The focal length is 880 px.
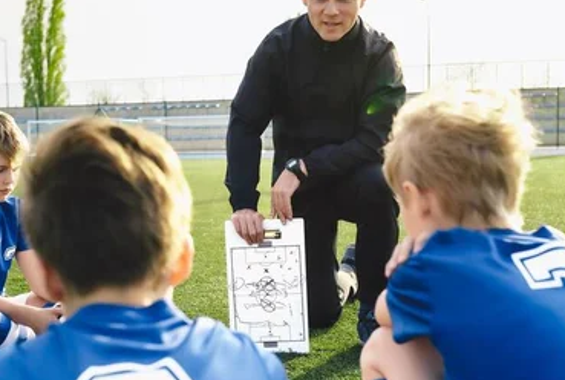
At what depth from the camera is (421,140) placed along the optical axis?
78.7 inches

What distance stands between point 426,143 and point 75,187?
83 centimetres

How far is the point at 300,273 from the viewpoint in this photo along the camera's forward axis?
4316 millimetres

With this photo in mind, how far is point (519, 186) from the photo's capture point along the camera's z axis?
201 cm

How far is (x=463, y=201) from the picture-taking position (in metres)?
1.96

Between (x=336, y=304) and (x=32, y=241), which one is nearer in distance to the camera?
(x=32, y=241)

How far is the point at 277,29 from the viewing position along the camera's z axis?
15.5ft

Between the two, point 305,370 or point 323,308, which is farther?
point 323,308

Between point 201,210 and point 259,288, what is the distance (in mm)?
6917

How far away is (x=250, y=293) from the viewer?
4.35 m

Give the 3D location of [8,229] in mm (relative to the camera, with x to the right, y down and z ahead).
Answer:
(-1290, 184, 4127)

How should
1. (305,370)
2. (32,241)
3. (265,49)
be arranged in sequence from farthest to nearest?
1. (265,49)
2. (305,370)
3. (32,241)

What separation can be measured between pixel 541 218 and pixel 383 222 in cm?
445

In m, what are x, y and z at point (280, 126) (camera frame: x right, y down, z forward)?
(-0.01, -0.35, 4.91)

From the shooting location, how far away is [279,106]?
15.9 feet

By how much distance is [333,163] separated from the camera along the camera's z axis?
453 cm

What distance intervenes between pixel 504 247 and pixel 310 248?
314cm

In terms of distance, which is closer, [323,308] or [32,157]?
[32,157]

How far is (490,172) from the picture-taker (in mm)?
1949

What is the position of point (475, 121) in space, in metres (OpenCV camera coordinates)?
(0.43, -0.15, 1.97)

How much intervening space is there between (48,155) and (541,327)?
0.97 m

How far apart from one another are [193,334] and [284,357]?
2648 millimetres

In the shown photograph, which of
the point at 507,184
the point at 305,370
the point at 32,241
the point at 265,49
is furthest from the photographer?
the point at 265,49
